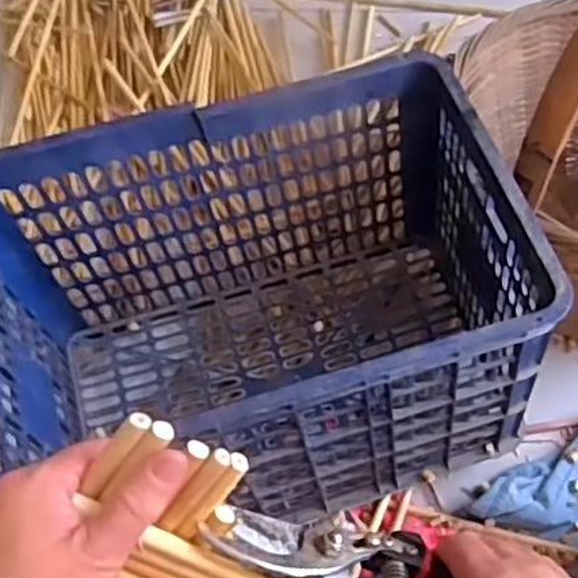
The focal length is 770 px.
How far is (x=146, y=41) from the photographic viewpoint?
1322 mm

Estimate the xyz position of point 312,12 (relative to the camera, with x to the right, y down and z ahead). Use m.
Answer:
(0.050, -0.447, 1.356)

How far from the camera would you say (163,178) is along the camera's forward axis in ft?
2.754

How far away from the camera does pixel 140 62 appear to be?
1296 millimetres

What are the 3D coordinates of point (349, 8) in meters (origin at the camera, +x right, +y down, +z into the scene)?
(0.114, -0.463, 1.367)

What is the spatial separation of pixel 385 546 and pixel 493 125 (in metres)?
0.770

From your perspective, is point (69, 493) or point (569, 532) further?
point (569, 532)

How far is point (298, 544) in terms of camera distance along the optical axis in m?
0.370

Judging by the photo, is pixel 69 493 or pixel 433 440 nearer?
pixel 69 493

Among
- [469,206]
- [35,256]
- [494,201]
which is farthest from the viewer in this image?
[35,256]

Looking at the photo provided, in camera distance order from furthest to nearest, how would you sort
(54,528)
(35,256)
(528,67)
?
1. (528,67)
2. (35,256)
3. (54,528)

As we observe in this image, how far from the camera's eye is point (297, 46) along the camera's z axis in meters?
1.314

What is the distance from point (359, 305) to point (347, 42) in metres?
0.542

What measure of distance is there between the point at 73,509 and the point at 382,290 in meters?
0.706

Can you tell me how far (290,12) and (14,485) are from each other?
115.3 cm

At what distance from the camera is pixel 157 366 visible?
959mm

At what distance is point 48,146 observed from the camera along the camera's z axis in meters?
0.792

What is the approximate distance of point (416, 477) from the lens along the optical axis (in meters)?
0.820

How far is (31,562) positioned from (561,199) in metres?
0.954

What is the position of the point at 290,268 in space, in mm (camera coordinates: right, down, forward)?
(7, -22, 993)

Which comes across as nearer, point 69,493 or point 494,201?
point 69,493

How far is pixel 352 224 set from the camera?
0.967m

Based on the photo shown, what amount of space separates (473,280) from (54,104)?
0.730 metres
